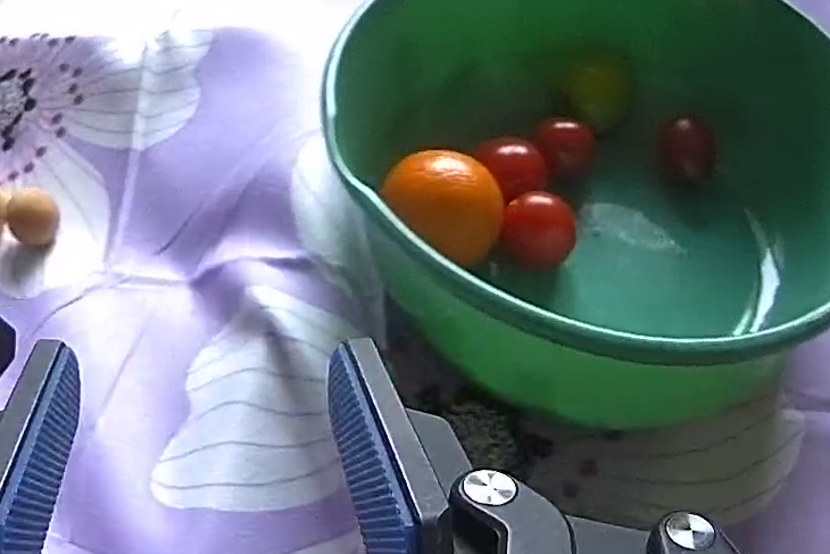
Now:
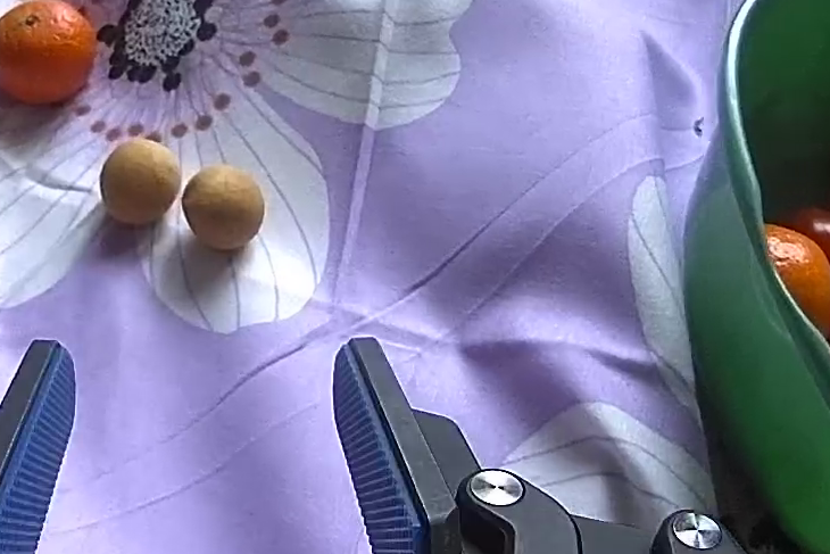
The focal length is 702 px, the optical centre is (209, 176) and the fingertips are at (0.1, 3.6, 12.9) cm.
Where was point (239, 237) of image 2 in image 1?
[43, 235]
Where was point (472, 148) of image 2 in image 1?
[201, 149]
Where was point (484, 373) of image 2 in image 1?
[200, 293]
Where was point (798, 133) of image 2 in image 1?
[514, 90]
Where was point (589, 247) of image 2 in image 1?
[266, 192]
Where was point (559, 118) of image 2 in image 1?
[258, 114]
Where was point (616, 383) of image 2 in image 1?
[276, 274]
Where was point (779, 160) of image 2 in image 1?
[491, 113]
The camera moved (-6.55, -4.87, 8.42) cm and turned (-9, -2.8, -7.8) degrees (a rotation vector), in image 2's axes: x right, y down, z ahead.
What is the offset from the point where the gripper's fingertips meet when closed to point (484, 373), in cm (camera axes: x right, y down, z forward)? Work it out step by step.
Same point in image 1: (200, 293)
Lens distortion: too large to triangulate
Estimated depth ≈ 16.8 cm
Right of the camera ≈ 7.2 cm
Down from the camera ≈ 5.1 cm
Offset = (right, down, depth) - fingertips = (7.2, 5.1, 16.8) - (0.1, 3.6, 12.9) = (7.1, 1.5, 3.9) cm
Would the fingertips close on that exact spot? no
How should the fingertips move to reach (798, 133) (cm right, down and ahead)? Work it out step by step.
Same point in image 1: (514, 90)
Lens distortion: too large to triangulate
Estimated depth ≈ 19.2 cm
Right of the camera ≈ 21.9 cm
Down from the camera ≈ -1.6 cm
Offset = (right, down, depth) - fingertips = (21.9, -1.6, 19.2) - (0.1, 3.6, 12.9) = (21.8, -5.2, 6.3) cm
Would the fingertips close on that exact spot? no
